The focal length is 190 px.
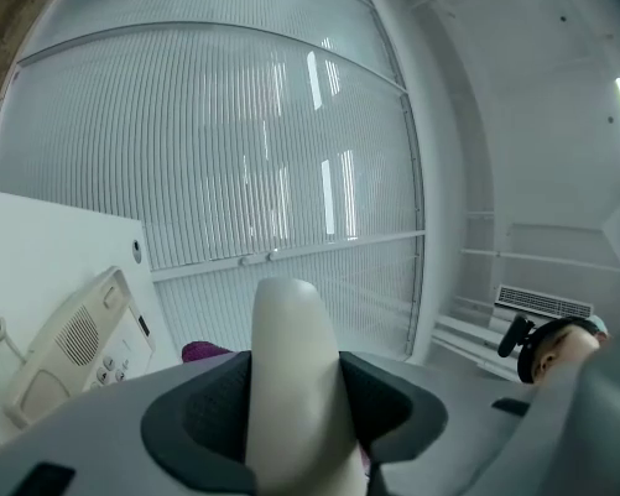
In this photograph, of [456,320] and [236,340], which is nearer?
[236,340]

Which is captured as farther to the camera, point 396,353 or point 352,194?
point 396,353

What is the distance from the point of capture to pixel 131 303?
0.198m

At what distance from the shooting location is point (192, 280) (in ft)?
1.888

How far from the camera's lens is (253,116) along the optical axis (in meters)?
0.643

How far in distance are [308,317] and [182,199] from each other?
63.7 cm

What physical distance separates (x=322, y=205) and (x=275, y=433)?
82.1 cm

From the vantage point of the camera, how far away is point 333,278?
2.948 ft

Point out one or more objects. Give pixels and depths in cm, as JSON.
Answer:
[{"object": "handset", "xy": [293, 365], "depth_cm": 9.4}]

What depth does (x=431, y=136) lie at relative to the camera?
134.3 centimetres

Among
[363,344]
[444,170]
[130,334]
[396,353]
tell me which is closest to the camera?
[130,334]

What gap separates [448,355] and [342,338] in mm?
1548

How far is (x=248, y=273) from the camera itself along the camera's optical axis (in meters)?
0.680

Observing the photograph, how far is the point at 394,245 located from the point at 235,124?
3.511ft

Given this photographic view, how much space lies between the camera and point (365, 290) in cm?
102.8

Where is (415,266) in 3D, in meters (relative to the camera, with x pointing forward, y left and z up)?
(1.317, -0.795, -0.132)

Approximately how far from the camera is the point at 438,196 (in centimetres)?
141.0

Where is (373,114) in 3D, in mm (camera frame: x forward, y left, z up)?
(1003, -391, 822)
